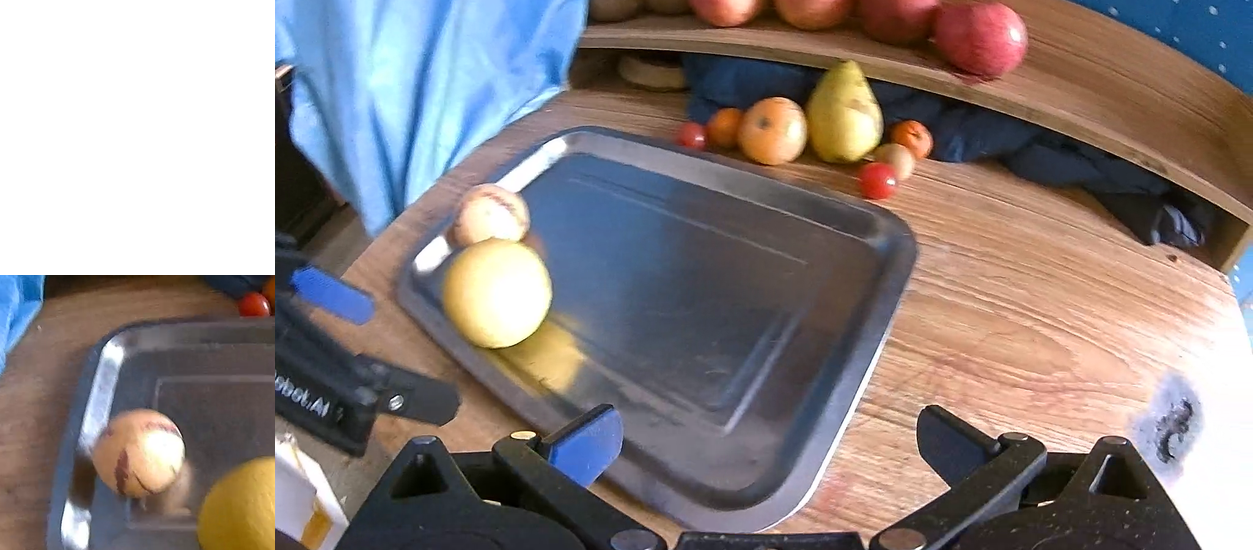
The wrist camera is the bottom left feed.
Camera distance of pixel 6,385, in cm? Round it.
32 cm
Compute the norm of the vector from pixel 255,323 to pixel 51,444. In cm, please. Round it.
17 cm
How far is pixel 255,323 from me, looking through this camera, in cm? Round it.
27 cm
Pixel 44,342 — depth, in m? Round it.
0.33 m
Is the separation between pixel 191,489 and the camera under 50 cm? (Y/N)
Y
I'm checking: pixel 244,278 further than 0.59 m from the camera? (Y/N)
N
